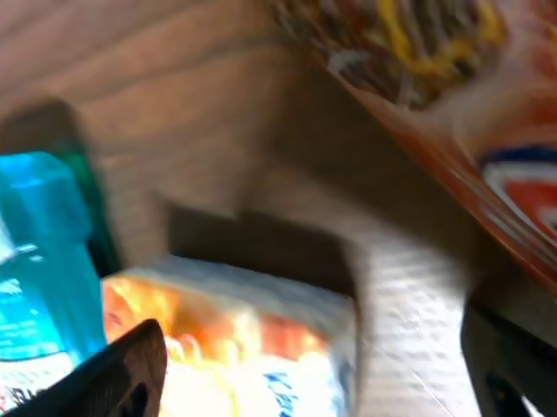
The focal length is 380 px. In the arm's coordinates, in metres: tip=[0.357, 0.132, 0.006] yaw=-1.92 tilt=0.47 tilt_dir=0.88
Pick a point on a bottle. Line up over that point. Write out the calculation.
Bottle: at (5, 268)
Spot straight below the gripper: (303, 344)
Offset right in the picture ≈ -0.104 m
Offset up in the picture ≈ 0.005 m
Picture right, in the arm's axes = (cos(yaw), sin(yaw)) = (cos(-1.92), sin(-1.92)) = (-0.342, -0.940)
Picture up, in the arm's axes = (-sin(yaw), cos(yaw)) = (0.940, -0.342)
Move = offset right × picture right + offset up × picture up = -0.104 × (-0.342, -0.940) + 0.005 × (0.940, -0.342) = (0.040, 0.096) m
Goal = tip + move = (0.357, 0.132) + (0.040, 0.096) = (0.397, 0.228) m
Distance to move = √(0.040² + 0.096²) = 0.104 m
Lined up already (within 0.02 m)? 0.104 ≥ 0.02, so no
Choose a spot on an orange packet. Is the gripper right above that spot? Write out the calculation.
Orange packet: at (238, 335)
Spot straight below the gripper: (303, 344)
Offset right in the picture ≈ -0.016 m
Offset up in the picture ≈ 0.002 m
Picture right, in the arm's axes = (cos(yaw), sin(yaw)) = (cos(-1.92), sin(-1.92)) = (-0.342, -0.940)
Picture up, in the arm's axes = (-sin(yaw), cos(yaw)) = (0.940, -0.342)
Move = offset right × picture right + offset up × picture up = -0.016 × (-0.342, -0.940) + 0.002 × (0.940, -0.342) = (0.007, 0.014) m
Goal = tip + move = (0.357, 0.132) + (0.007, 0.014) = (0.364, 0.146) m
Distance to move = √(0.007² + 0.014²) = 0.016 m
Lined up (within 0.02 m)? 0.016 < 0.02, so yes
